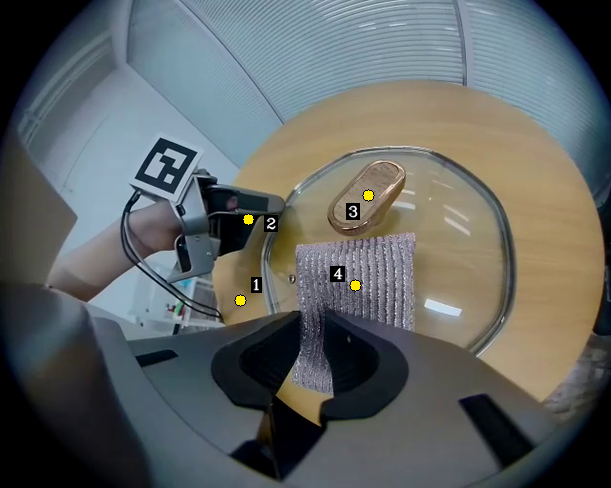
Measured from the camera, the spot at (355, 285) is 10 centimetres away.
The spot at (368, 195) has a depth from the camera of 10 centimetres.
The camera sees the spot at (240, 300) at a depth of 21 centimetres.
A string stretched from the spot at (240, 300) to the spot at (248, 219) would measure 13 centimetres.
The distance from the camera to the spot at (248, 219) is 21 centimetres.
